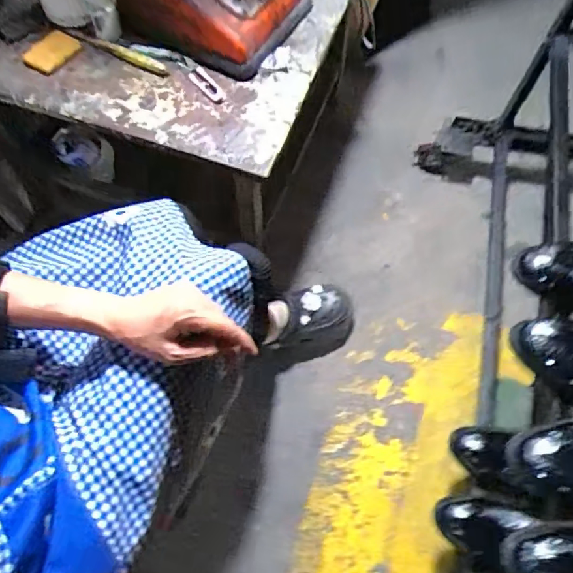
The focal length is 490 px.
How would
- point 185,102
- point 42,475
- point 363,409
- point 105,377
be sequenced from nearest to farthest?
point 42,475 → point 105,377 → point 185,102 → point 363,409

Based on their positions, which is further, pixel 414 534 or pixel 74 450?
pixel 414 534

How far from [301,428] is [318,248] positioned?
35.9 centimetres

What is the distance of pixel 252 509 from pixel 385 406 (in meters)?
0.295

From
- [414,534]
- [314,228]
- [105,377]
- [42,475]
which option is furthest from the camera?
[314,228]

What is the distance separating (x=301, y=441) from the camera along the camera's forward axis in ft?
2.881

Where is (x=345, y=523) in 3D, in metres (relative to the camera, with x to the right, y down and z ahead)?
(0.099, 0.399, 0.826)

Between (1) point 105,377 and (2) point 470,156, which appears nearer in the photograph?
(1) point 105,377

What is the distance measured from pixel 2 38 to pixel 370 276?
74.1cm

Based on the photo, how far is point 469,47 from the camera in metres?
1.160

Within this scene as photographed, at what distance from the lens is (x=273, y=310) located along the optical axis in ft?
2.694

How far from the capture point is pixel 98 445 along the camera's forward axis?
42.1 centimetres

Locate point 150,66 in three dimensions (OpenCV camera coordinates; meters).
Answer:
(-0.194, -0.315, 0.702)

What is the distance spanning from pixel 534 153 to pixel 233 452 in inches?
32.57

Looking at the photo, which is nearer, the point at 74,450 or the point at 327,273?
the point at 74,450

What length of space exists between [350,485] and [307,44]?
28.16 inches

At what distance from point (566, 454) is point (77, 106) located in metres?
0.727

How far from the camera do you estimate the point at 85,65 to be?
703mm

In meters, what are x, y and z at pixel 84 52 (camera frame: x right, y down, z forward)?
(-0.293, -0.339, 0.712)

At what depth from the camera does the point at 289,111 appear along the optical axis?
2.203 feet

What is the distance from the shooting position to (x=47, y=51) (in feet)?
2.341

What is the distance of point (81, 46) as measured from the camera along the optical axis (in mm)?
714

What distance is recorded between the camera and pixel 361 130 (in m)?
1.110
